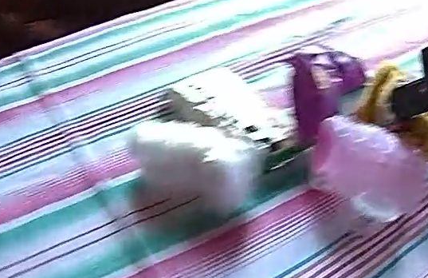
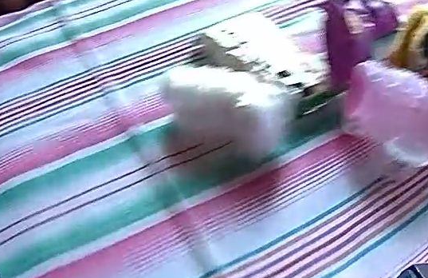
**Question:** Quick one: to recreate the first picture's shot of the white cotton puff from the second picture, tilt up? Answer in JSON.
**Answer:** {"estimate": "yes"}

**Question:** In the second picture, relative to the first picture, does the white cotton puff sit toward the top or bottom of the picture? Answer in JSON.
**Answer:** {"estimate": "top"}

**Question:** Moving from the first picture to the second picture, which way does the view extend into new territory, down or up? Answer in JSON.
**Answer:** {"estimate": "down"}

